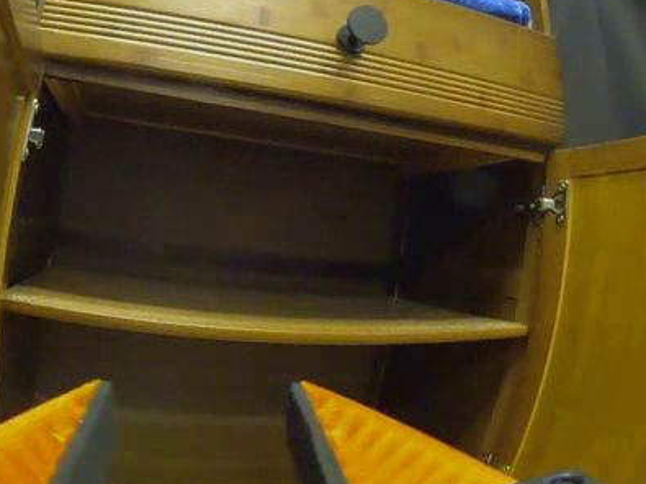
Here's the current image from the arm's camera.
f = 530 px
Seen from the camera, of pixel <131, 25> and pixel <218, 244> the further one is pixel <218, 244>.
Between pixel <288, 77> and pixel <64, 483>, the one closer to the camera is pixel <64, 483>.
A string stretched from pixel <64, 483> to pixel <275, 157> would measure 29.4 in.
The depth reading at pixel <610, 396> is 19.3 in.
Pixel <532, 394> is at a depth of 21.9 in.
